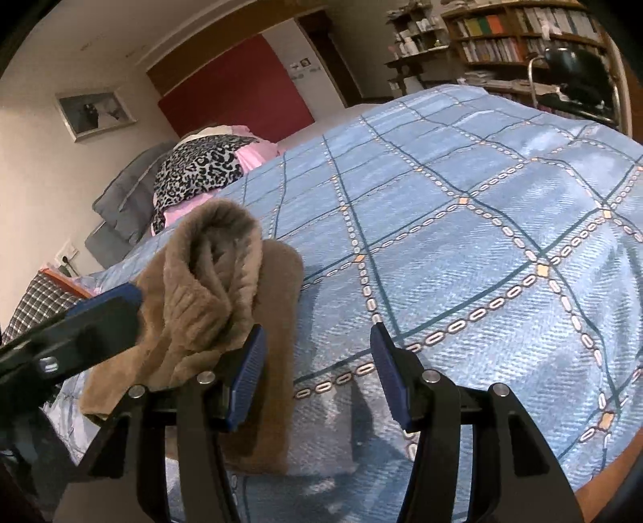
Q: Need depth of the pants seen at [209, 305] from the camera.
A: 5.3 in
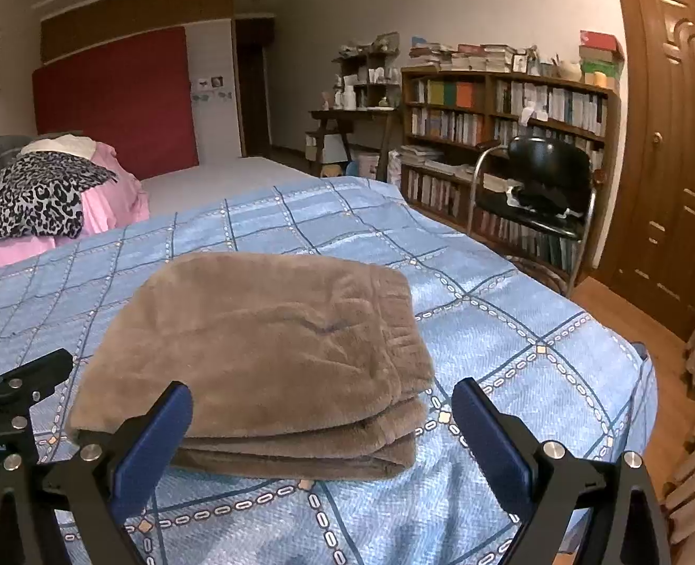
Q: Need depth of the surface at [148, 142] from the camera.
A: 106.8 in
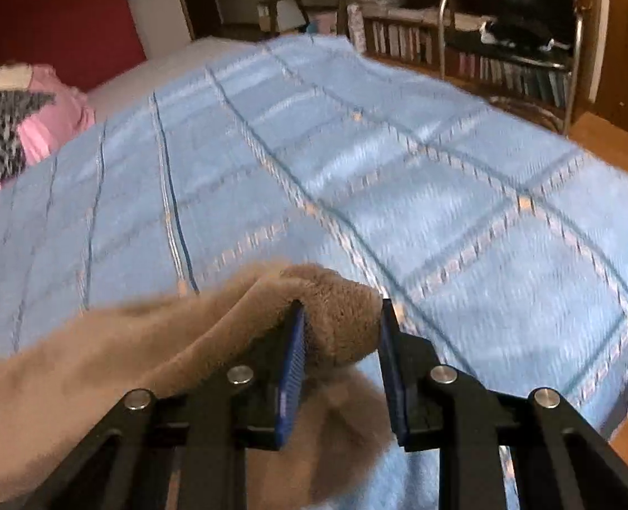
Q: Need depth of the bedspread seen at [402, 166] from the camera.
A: 11.8 in
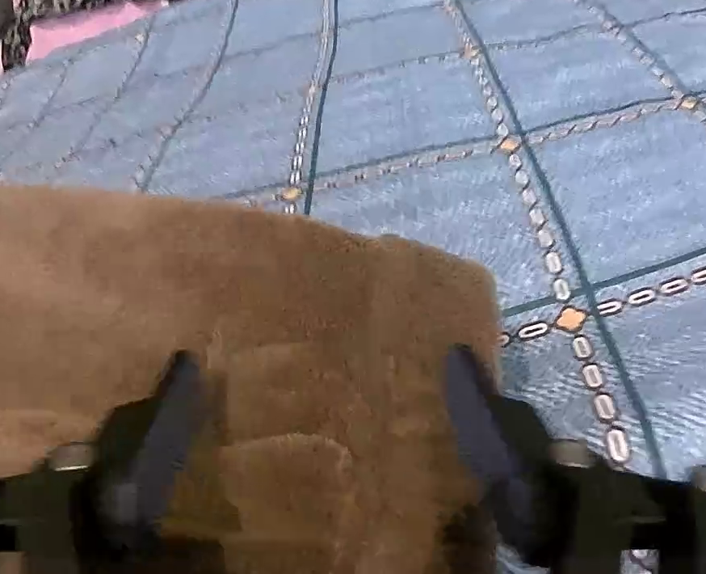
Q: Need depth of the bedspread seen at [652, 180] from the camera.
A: 8.8 in
